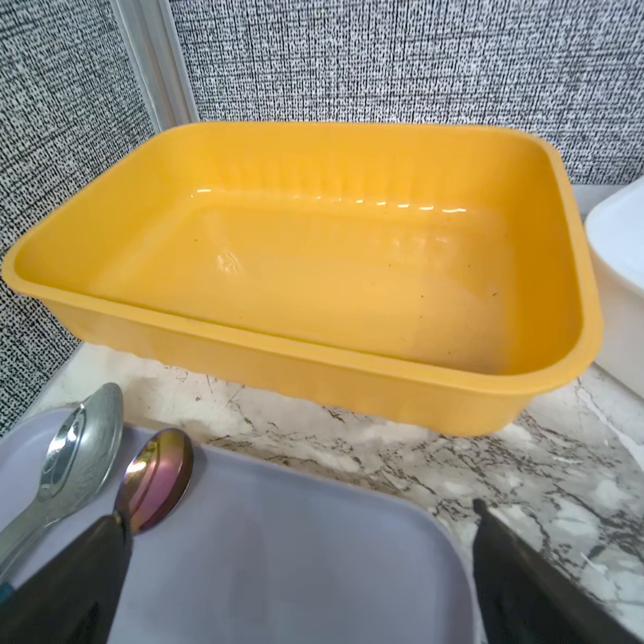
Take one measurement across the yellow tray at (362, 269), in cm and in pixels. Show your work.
Real size ≈ 33.3 cm
Edges: (2, 269), (594, 284)
Size in the image = √((594 - 2)² + (284 - 269)²) = 592 px
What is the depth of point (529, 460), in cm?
18.9
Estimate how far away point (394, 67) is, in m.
0.38
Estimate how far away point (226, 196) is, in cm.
38.2
